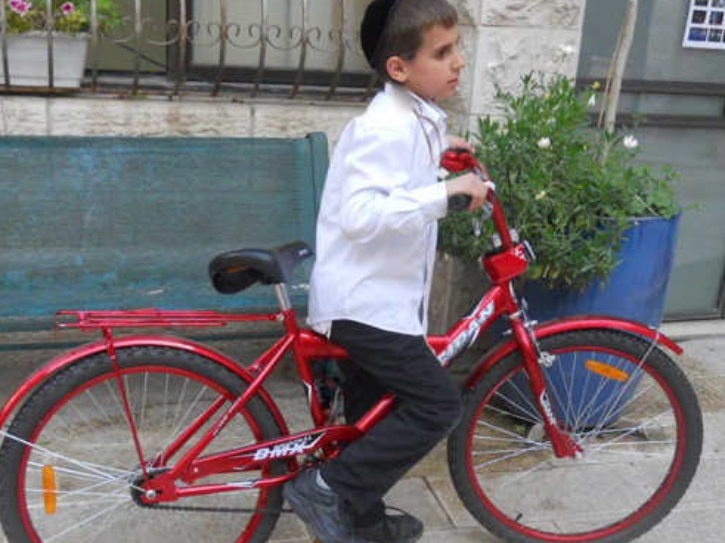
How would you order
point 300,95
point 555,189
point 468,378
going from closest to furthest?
1. point 468,378
2. point 555,189
3. point 300,95

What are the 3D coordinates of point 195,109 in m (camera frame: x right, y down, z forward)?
(-0.72, -0.70, 4.15)

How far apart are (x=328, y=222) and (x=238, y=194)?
1376mm

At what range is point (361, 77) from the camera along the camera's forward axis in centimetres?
461

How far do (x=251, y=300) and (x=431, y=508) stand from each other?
40.7 inches

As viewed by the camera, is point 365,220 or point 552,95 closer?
point 365,220

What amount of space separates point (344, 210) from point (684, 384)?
4.17ft

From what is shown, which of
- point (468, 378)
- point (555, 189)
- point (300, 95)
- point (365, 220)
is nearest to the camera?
point (365, 220)

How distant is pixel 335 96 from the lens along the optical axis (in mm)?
4492

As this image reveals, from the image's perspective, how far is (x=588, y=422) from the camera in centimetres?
385

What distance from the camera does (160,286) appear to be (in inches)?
147

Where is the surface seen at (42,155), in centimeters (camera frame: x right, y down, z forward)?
(-123, -45, 368)

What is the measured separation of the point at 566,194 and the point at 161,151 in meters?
1.58

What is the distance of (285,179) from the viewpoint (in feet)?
12.9

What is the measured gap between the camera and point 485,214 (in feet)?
9.42

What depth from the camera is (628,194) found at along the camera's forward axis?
3.56 meters

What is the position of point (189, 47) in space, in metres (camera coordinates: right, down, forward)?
(-0.79, -1.03, 4.42)

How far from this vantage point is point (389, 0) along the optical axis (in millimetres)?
2484

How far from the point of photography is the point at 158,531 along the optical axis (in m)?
3.03

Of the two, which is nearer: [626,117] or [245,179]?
[245,179]

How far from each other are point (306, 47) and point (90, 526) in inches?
90.5

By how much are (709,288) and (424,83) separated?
3.34 meters

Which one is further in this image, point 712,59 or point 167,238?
point 712,59
